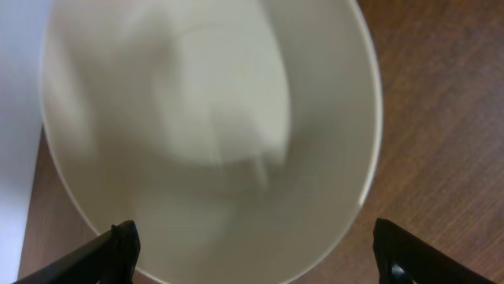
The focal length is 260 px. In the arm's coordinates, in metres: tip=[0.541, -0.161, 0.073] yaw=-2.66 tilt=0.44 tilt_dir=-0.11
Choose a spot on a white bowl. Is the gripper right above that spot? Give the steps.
White bowl: at (228, 232)
Spot straight below the gripper: (292, 176)
Error right in the image ≈ -0.044 m
Error up in the image ≈ -0.047 m
Image right, in the arm's axes = (cos(yaw), sin(yaw)) = (cos(-2.66), sin(-2.66)) = (-0.886, -0.463)
Image up, in the arm's axes = (-sin(yaw), cos(yaw)) = (0.463, -0.886)
Move = error right × image right + error up × image up = -0.044 × (-0.886, -0.463) + (-0.047) × (0.463, -0.886) = (0.017, 0.062) m
Target = tip + move = (0.541, -0.161) + (0.017, 0.062) = (0.558, -0.099) m
Length of the move = √(0.017² + 0.062²) = 0.064 m
Lined up (within 0.02 m)? 0.064 ≥ 0.02, so no
